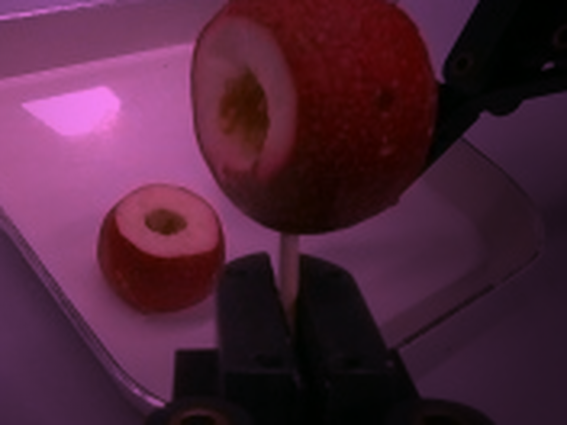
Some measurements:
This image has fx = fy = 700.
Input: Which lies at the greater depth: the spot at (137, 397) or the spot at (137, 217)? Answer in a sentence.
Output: Of the spot at (137, 397) and the spot at (137, 217), the one sitting further away is the spot at (137, 217).
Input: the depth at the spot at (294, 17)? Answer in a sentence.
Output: Along the camera's viewing axis, the spot at (294, 17) is 68 mm out.
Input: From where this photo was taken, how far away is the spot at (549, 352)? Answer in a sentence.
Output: Measured from the camera, the spot at (549, 352) is 208 mm away.
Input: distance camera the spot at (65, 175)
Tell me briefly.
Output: The camera depth at the spot at (65, 175) is 194 mm.
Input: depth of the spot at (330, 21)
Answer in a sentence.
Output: The distance between the camera and the spot at (330, 21) comes out to 67 mm.
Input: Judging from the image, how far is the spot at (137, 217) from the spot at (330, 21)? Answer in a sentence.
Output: The distance of the spot at (137, 217) from the spot at (330, 21) is about 104 mm.
